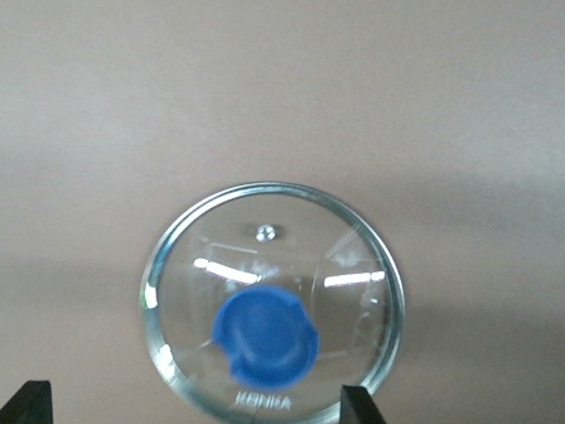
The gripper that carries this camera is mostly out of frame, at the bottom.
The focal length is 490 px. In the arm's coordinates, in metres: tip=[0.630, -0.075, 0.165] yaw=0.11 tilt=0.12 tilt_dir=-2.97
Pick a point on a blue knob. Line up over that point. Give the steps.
Blue knob: at (264, 329)
Going straight down, the gripper lands at: (233, 317)
Offset right in the picture ≈ 0.017 m
Offset up in the picture ≈ -0.006 m
Picture right, in the arm's axes = (cos(yaw), sin(yaw)) = (cos(0.11), sin(0.11)) = (0.994, 0.110)
Picture up, in the arm's axes = (-sin(yaw), cos(yaw)) = (-0.110, 0.994)
Move = offset right × picture right + offset up × picture up = 0.017 × (0.994, 0.110) + (-0.006) × (-0.110, 0.994) = (0.018, -0.004) m
Goal = tip + move = (0.630, -0.075) + (0.018, -0.004) = (0.648, -0.079) m
Length of the move = √(0.018² + (-0.004)²) = 0.018 m
Lined up before moving (within 0.02 m)? 0.018 < 0.02, so yes
